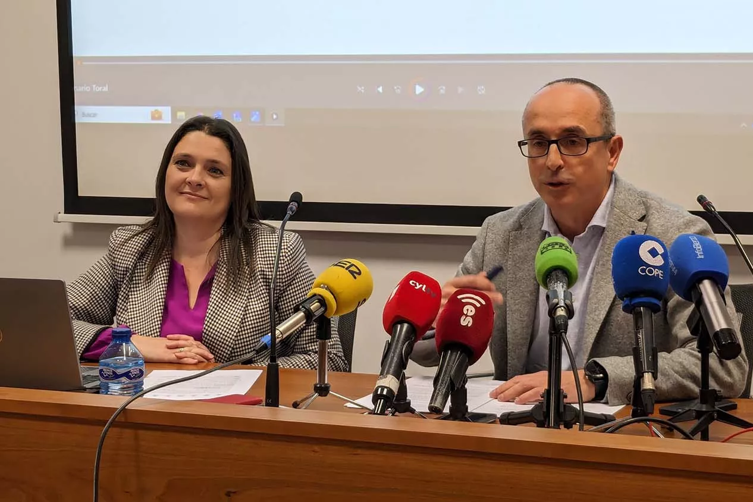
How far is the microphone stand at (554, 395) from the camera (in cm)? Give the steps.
Edge pixels: (566, 290), (566, 427)
Actual size ≈ 20.0 cm
Size in the image = 427 - 290 = 137 px
Focal length ≈ 790 px
Distance = focal length * actual size / size in the image = 790 * 20.0 / 137 = 115.3 cm
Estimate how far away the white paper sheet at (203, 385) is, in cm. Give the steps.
Edge pixels: (144, 384), (254, 383)
Actual size ≈ 24.5 cm
Size in the image = sqrt((254 - 144)^2 + (384 - 383)^2) = 110 px
Distance = focal length * actual size / size in the image = 790 * 24.5 / 110 = 176.0 cm
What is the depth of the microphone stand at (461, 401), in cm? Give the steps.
Edge pixels: (435, 418), (496, 418)
Actual size ≈ 10.1 cm
Size in the image = 496 - 435 = 61 px
Distance = focal length * actual size / size in the image = 790 * 10.1 / 61 = 130.8 cm
